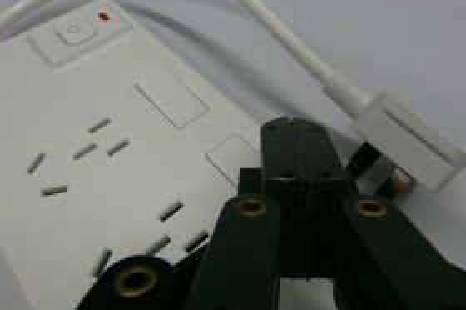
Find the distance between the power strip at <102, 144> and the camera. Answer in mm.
122 millimeters
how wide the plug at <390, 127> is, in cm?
1.5 centimeters
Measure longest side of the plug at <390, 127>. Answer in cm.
5.2 centimeters
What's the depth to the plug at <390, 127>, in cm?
11.6 centimeters
